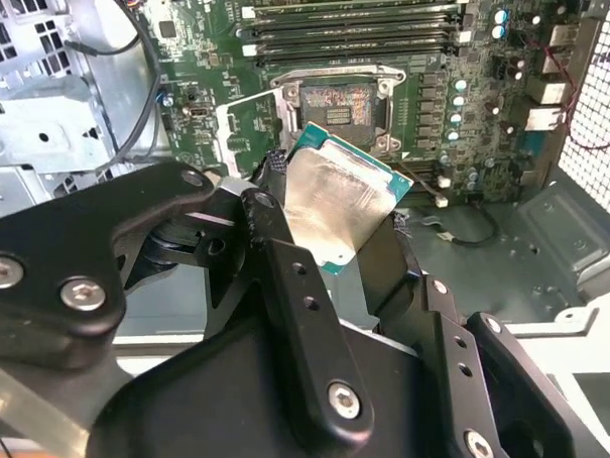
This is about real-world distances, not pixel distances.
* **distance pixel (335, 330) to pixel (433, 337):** 31 mm
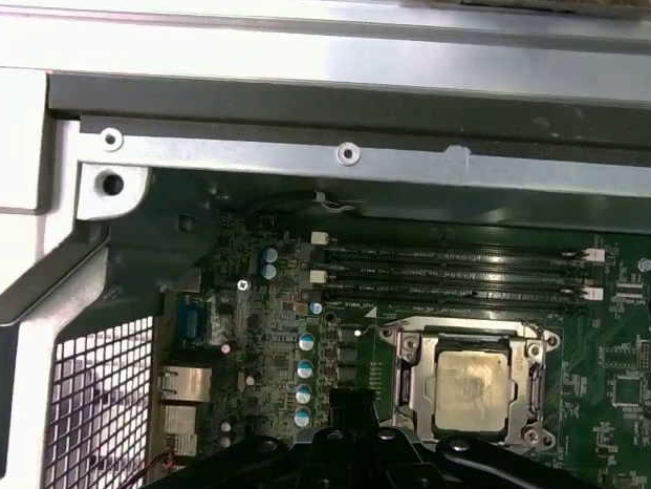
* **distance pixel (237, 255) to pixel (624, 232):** 217 mm
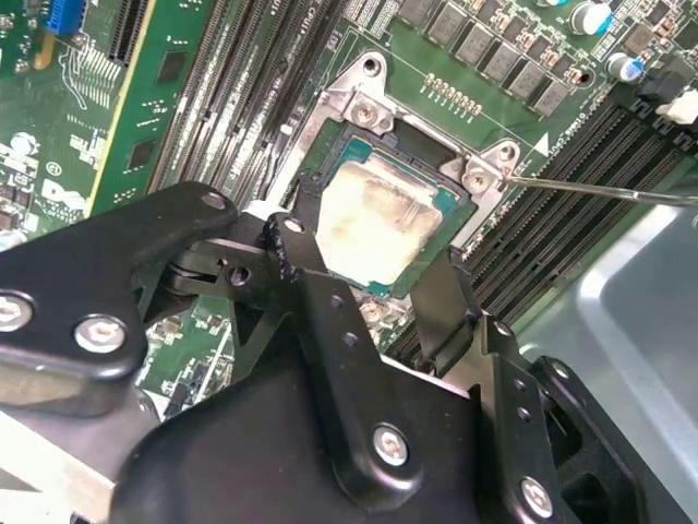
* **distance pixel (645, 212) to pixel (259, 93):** 150 mm
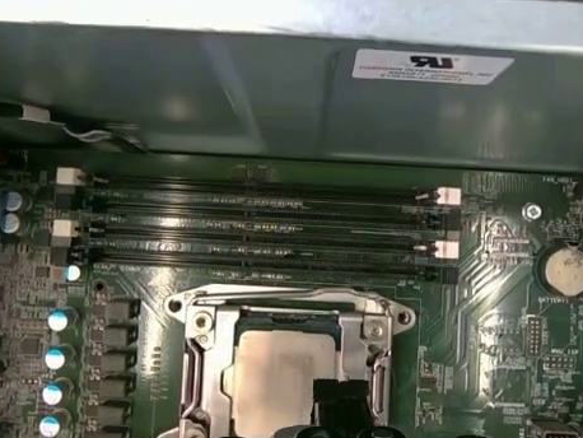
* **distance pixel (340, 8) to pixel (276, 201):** 149 mm
